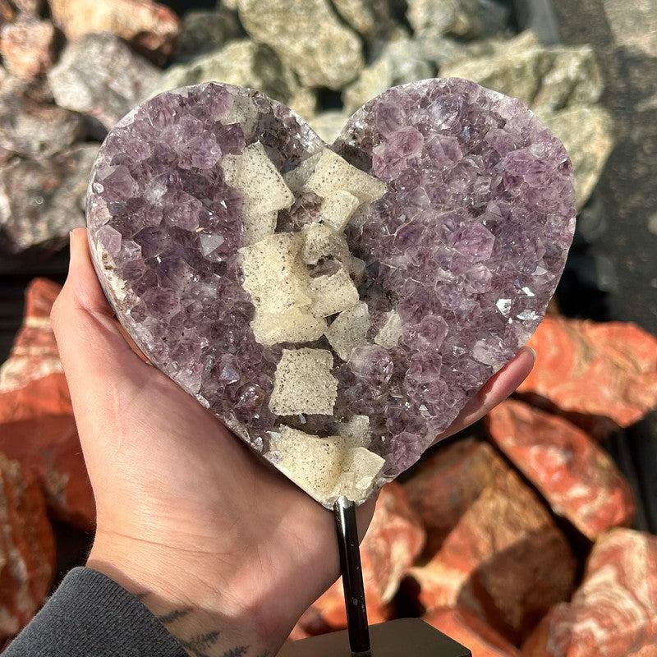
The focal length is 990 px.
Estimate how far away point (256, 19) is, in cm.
53.3
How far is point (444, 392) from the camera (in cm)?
33.0
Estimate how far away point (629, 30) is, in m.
0.579
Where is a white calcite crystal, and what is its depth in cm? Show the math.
Location: (326, 465)
Opposite edges: (271, 447), (375, 481)
Span in pixels = sqrt((375 - 271)^2 + (481 - 447)^2) = 109 px
Physical span ≈ 3.5 cm
Depth = focal length * physical span / span in pixels = 990 * 3.5 / 109 = 31.8 cm
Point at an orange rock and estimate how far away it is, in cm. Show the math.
Location: (500, 561)
Opposite edges: (431, 610), (546, 510)
Span in pixels = sqrt((546 - 431)^2 + (610 - 510)^2) = 152 px
Physical span ≈ 6.8 cm
Depth = focal length * physical span / span in pixels = 990 * 6.8 / 152 = 44.3 cm
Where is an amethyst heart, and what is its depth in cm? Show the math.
Location: (330, 263)
Opposite edges: (94, 256), (563, 263)
Span in pixels = sqrt((563 - 94)^2 + (263 - 256)^2) = 469 px
Physical span ≈ 15.3 cm
Depth = focal length * physical span / span in pixels = 990 * 15.3 / 469 = 32.3 cm
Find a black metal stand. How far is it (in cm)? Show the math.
Location: (357, 615)
Opposite edges: (334, 507), (402, 656)
Span in pixels = sqrt((402 - 334)^2 + (656 - 507)^2) = 164 px
Physical span ≈ 5.3 cm
Depth = focal length * physical span / span in pixels = 990 * 5.3 / 164 = 32.0 cm
